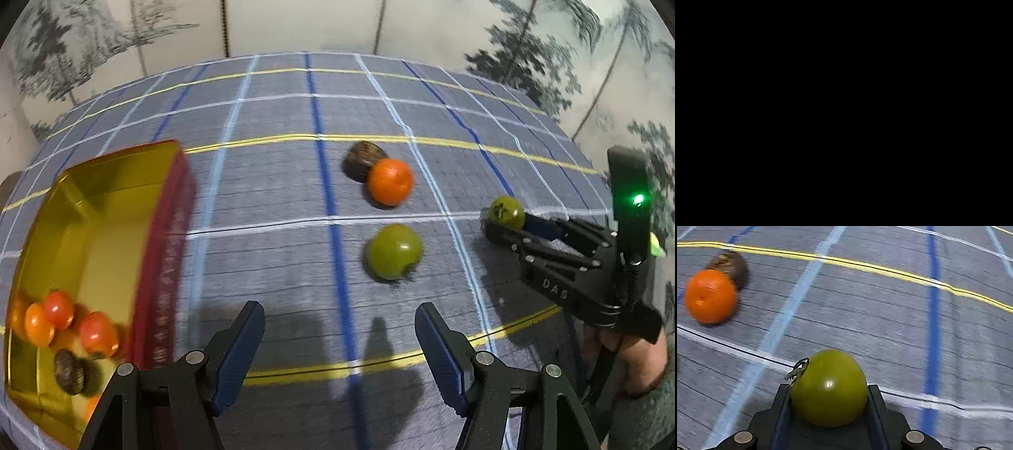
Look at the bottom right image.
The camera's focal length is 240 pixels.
The distance from the dark brown fruit at (730, 266) to the green tomato at (829, 393) is 5.1 inches.
The nearer to the camera, of the green tomato at (829, 393) and the dark brown fruit at (730, 266), is the green tomato.
The green tomato at (829, 393) is roughly 1.4 inches across.
